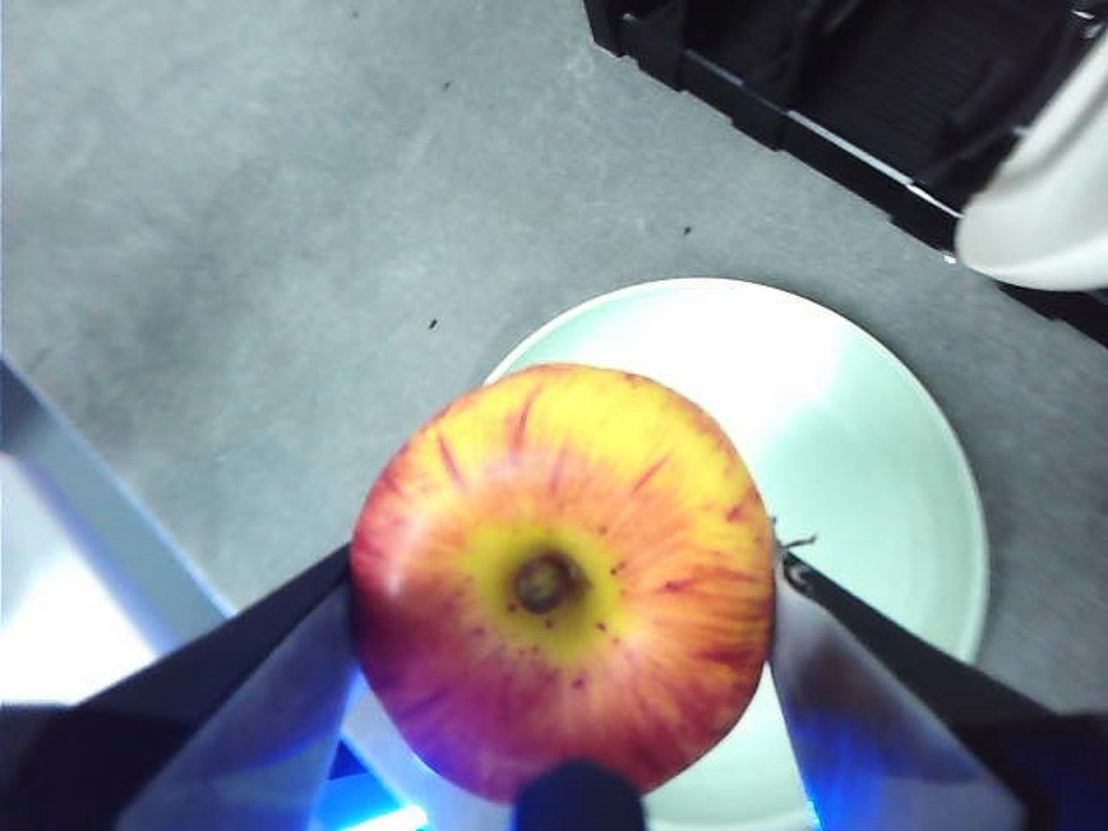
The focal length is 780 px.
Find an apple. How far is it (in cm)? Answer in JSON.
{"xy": [563, 546], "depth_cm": 11.3}
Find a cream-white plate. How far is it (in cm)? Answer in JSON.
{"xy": [856, 459], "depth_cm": 29.9}
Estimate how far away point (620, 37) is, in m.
0.35
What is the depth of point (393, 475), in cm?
12.0
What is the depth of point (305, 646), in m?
0.10
